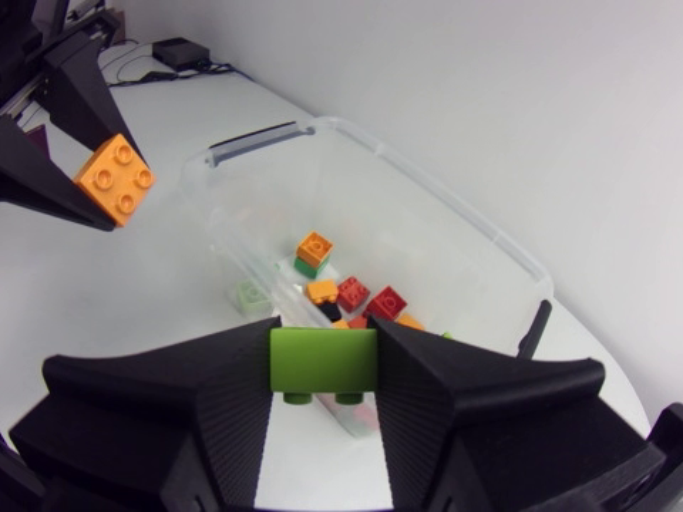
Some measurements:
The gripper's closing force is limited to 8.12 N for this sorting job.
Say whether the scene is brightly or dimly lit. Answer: Brightly lit
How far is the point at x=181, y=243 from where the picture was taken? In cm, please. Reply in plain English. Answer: I'd estimate 39 cm.
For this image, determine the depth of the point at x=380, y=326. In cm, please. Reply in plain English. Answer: Somewhere near 9 cm.
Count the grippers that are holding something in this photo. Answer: Two
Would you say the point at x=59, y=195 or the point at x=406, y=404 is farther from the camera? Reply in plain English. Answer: That would be the point at x=59, y=195.
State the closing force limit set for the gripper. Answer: 8.12 N
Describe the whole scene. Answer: A black gripper in the foreground holds a green toy brick over a clear plastic bin on a white table. The bin contains a few loose bricks in colours such as red, orange and green. At the upper left, another black gripper holds an orange brick, with a small black box and cables behind it.
